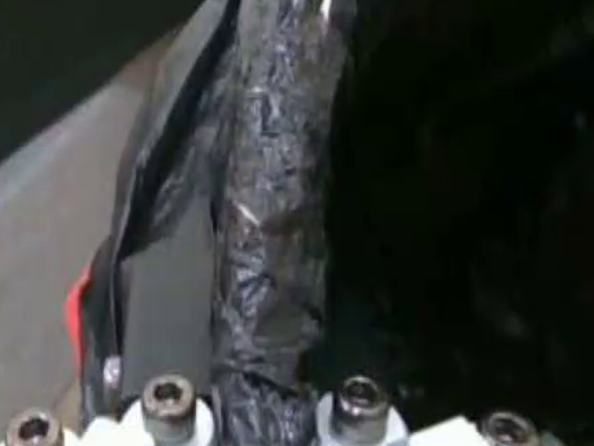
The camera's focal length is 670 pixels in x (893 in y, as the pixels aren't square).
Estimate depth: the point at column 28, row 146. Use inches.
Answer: 19.5
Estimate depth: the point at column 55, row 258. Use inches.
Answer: 20.8
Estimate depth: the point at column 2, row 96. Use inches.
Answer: 17.9
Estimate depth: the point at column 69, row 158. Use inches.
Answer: 21.1
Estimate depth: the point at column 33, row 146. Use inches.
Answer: 19.7
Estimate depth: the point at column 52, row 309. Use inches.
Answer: 20.9
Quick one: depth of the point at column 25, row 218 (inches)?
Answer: 19.2
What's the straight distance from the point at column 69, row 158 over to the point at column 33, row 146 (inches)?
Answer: 1.6
